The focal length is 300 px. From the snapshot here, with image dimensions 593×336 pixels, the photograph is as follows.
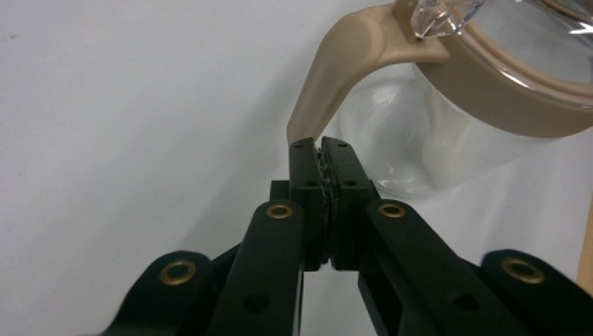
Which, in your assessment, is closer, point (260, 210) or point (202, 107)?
point (260, 210)

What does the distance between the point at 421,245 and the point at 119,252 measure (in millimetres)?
124

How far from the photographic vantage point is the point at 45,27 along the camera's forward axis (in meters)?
0.16

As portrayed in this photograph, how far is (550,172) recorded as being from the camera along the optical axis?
184mm

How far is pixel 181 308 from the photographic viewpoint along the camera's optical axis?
5.1 centimetres

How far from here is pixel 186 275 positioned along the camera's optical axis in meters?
0.06

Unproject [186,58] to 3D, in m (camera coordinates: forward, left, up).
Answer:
(0.170, 0.062, 0.062)

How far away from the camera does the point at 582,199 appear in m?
0.18

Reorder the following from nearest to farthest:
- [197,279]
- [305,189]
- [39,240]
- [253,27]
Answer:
[197,279] < [305,189] < [39,240] < [253,27]

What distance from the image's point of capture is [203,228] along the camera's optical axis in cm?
14.0

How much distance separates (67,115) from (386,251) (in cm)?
16.1

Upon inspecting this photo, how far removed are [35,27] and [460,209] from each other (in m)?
0.25

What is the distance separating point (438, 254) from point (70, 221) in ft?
0.48

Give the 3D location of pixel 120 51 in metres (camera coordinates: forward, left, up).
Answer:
(0.164, 0.096, 0.064)

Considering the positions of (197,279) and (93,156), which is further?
(93,156)

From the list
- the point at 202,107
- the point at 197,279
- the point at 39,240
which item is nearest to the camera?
the point at 197,279

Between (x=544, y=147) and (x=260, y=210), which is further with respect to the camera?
(x=544, y=147)

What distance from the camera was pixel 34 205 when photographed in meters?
0.13

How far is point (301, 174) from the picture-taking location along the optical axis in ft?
0.30

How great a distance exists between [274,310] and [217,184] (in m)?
0.11

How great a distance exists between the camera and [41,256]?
12.5cm

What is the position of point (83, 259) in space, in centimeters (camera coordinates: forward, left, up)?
(12.7, 9.0, -3.9)
